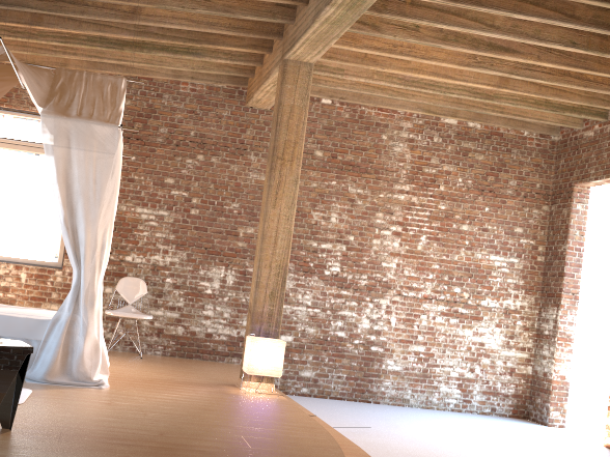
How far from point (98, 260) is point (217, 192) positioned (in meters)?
3.83

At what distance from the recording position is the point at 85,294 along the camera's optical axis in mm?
7323

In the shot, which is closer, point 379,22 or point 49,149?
point 49,149

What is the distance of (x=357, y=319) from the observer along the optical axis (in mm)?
11401

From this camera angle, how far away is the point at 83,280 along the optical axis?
7.34 meters

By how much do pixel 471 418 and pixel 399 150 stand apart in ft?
11.2

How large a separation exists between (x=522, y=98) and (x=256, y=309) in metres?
4.30

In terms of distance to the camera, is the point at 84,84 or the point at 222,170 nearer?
the point at 84,84

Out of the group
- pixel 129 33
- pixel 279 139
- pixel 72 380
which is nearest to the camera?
pixel 72 380

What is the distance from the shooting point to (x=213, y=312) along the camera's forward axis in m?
11.0

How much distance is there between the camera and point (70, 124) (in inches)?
288

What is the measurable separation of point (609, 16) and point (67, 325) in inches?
201

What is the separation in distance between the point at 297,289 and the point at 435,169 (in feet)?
7.70

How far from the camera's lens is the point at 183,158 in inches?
435

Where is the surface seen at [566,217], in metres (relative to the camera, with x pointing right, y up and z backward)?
(3.27, 0.14, -11.52)

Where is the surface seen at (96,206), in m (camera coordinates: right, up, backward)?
(-1.68, 0.18, -7.36)

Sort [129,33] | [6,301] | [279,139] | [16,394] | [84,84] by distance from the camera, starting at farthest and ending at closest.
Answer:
[6,301] → [129,33] → [279,139] → [84,84] → [16,394]

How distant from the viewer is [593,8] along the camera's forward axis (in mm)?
7647

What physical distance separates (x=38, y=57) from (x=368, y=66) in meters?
3.94

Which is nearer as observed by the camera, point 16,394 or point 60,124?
point 16,394

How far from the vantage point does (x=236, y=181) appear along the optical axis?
36.6 feet

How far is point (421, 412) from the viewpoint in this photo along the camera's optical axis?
11041 mm

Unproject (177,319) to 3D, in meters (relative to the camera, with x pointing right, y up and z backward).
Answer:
(-1.52, -1.10, -10.93)
